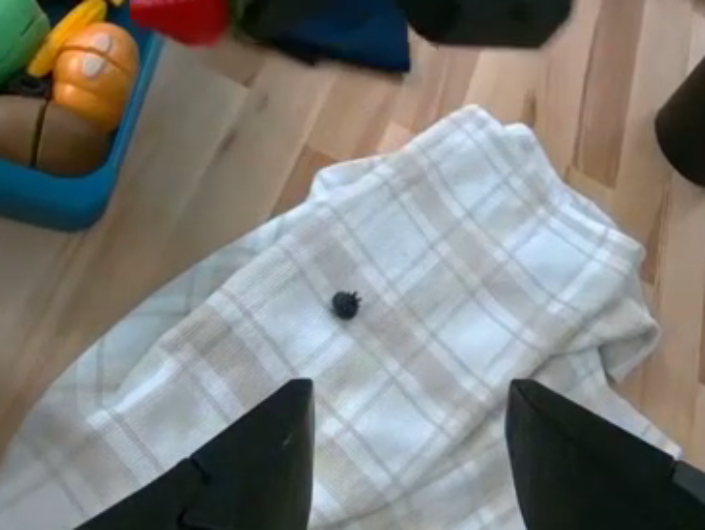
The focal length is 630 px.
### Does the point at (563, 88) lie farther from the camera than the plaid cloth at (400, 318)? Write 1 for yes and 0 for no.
1

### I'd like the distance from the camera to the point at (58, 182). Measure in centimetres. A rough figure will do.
27 cm.

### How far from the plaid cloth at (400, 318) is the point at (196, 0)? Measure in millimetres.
186 mm.

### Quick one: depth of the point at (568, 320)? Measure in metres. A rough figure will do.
0.38 m.

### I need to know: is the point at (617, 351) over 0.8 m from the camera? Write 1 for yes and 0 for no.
0

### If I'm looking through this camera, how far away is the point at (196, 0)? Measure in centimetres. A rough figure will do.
23 cm.

